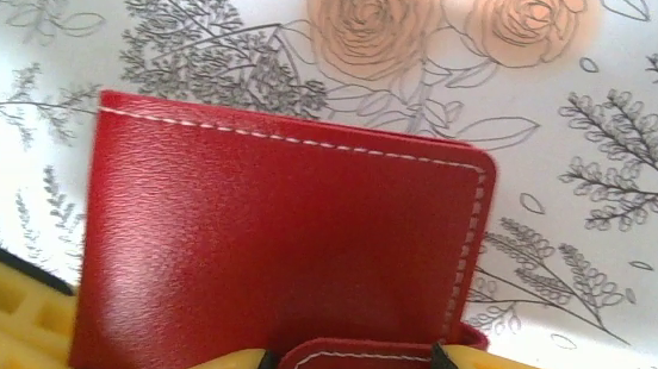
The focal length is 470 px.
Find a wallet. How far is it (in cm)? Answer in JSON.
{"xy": [314, 242], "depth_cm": 8.6}
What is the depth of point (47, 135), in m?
0.179
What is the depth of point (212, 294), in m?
0.086
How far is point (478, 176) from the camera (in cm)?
8.7
